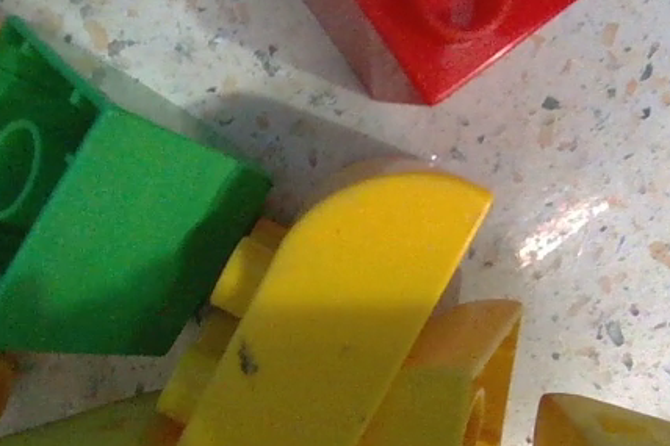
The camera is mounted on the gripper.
Operator: If the camera image is displayed rotated a half-turn, which side, right or left, would the green lego at column 75, row 226 be on relative to the curved yellow lego at column 357, row 277?
Robot: right
Operator: For a person facing the camera, which one is on their right, the green lego at column 75, row 226 or the curved yellow lego at column 357, row 277?
Robot: the green lego
